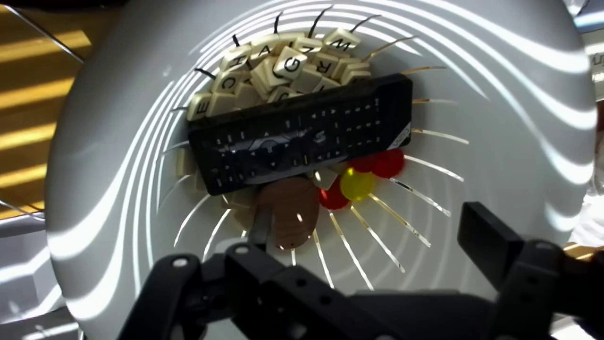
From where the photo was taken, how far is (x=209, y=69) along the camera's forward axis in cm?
21.7

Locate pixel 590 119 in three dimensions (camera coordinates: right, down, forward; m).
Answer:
(0.145, -0.027, 0.177)

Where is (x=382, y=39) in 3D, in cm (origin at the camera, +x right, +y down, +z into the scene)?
(5.4, -9.2, 23.9)

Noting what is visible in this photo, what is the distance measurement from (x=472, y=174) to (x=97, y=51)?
238mm

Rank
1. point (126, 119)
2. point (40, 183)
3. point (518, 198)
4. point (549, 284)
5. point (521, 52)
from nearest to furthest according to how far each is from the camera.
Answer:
point (549, 284), point (126, 119), point (521, 52), point (518, 198), point (40, 183)

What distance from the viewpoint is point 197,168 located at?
24.4cm

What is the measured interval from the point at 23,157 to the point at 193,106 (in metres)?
0.144

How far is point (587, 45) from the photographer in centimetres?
32.2

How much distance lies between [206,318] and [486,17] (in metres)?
0.181

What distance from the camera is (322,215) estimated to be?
32.2 cm

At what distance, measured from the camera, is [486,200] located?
0.791 feet

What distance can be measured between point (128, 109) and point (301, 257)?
212 millimetres

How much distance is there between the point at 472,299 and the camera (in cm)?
9.4

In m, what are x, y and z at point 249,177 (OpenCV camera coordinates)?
(-0.040, 0.004, 0.248)

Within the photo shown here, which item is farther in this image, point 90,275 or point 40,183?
point 40,183

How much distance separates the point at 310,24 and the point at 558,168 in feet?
0.562

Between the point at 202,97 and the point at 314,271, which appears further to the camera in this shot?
the point at 314,271

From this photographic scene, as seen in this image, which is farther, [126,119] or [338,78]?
[338,78]

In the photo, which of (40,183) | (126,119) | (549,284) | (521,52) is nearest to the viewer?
(549,284)

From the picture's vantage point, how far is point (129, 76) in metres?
0.133

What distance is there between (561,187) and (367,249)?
0.500 ft

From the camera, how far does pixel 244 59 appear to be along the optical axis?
9.08 inches

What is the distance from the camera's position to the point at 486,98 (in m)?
0.214
